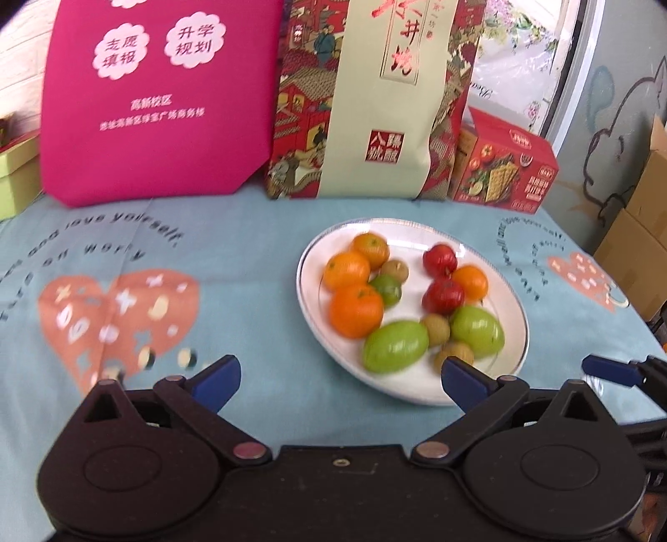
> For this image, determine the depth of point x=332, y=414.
179 millimeters
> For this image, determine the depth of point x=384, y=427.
178 millimeters
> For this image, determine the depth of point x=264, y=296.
238 millimeters
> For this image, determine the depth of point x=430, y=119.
329 millimeters
